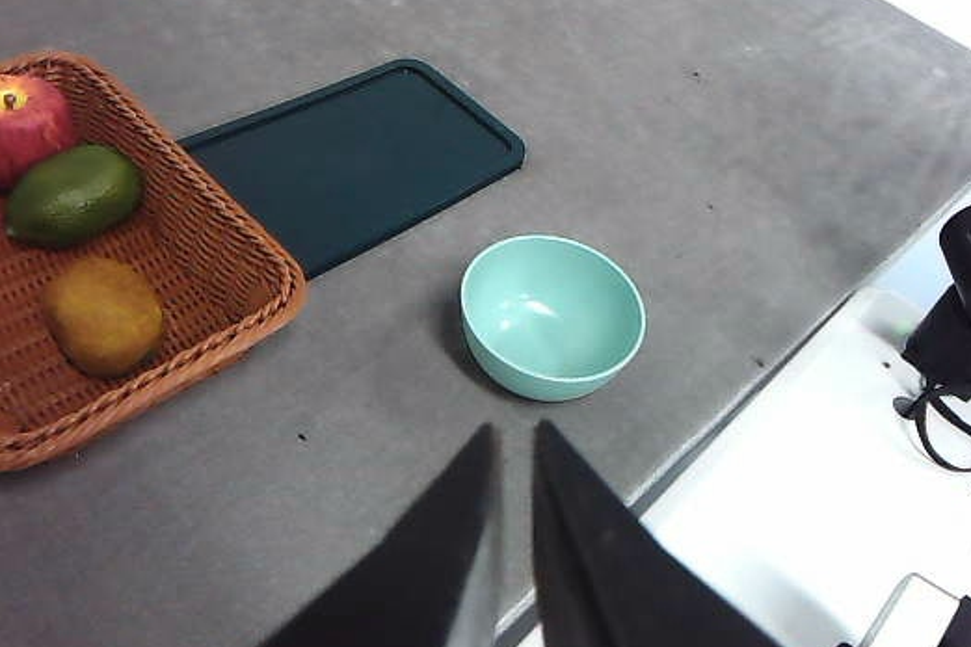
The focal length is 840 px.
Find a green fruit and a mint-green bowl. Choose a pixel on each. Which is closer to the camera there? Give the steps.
Green fruit: pixel (80, 192), depth ≈ 52.4 cm
Mint-green bowl: pixel (551, 309), depth ≈ 59.2 cm
Comparison: 52.4 < 59.2
Answer: green fruit
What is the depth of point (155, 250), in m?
0.56
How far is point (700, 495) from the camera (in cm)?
52.6
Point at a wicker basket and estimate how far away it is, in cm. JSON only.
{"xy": [2, 400], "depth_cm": 47.1}
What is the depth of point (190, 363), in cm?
45.0
